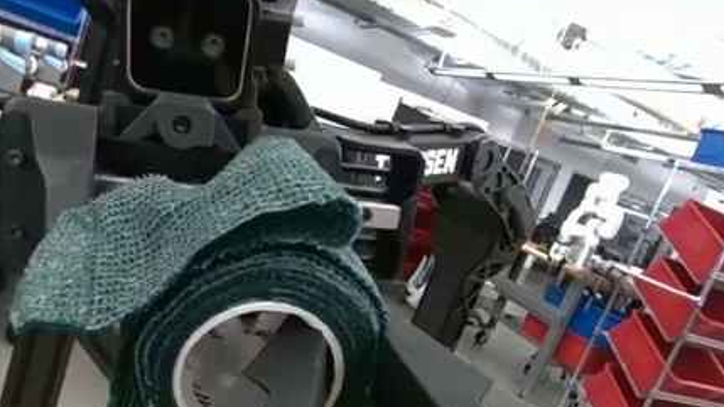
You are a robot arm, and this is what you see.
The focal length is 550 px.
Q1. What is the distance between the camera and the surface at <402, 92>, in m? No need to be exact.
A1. 5.2m.

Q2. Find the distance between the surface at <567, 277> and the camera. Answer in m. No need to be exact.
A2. 3.4m.

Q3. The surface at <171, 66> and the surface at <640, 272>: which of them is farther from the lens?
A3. The surface at <640, 272>.

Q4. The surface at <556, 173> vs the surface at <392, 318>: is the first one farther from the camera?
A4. Yes.

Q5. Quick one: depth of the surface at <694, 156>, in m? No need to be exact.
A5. 3.0m.

